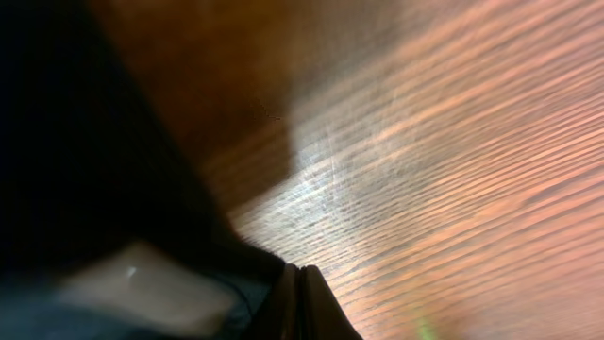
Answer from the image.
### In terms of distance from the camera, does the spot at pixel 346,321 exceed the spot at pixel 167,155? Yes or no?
No

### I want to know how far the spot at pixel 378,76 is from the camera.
Roughly 0.09 meters from the viewpoint.

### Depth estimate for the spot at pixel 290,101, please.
I'd say 0.09 meters.

